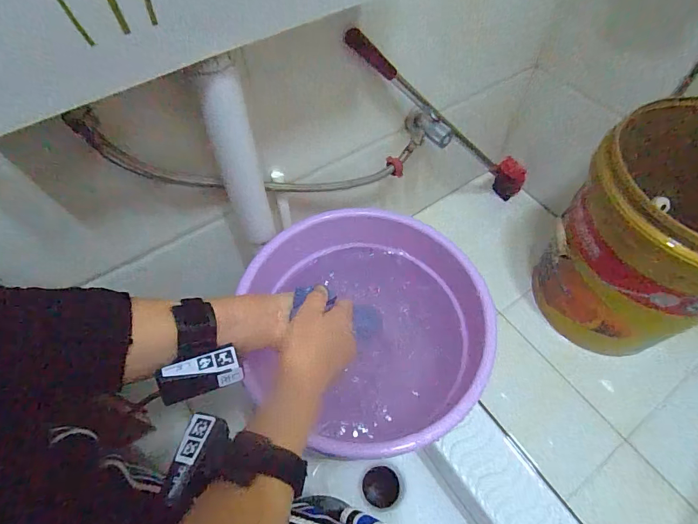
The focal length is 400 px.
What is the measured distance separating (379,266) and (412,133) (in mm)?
240

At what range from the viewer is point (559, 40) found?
28.45 inches

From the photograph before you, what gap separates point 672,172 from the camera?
62.4cm

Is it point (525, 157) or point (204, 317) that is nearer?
point (204, 317)

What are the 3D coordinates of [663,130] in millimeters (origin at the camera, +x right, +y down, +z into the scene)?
(489, -205, 605)

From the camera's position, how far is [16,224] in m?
0.423

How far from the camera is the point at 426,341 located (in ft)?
1.830

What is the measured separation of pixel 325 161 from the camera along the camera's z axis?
643 millimetres

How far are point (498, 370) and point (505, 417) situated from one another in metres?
0.087

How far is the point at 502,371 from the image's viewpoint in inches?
30.43

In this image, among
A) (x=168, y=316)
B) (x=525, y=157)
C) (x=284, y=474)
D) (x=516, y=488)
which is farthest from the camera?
(x=525, y=157)

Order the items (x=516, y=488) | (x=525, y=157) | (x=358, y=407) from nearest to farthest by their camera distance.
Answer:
(x=358, y=407), (x=516, y=488), (x=525, y=157)

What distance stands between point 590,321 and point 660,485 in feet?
0.933

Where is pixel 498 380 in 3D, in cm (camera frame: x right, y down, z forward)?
(29.2, 23.2, 76.5)

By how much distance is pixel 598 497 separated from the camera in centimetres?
65.0

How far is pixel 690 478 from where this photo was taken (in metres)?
0.646

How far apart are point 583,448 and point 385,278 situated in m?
0.484

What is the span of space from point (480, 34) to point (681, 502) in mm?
834

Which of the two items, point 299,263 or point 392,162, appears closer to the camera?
point 299,263

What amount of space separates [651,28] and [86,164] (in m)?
0.878

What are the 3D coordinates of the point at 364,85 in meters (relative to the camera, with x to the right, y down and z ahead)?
(0.023, -0.249, 0.559)

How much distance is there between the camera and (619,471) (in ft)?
2.181

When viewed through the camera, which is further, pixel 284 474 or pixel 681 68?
pixel 681 68
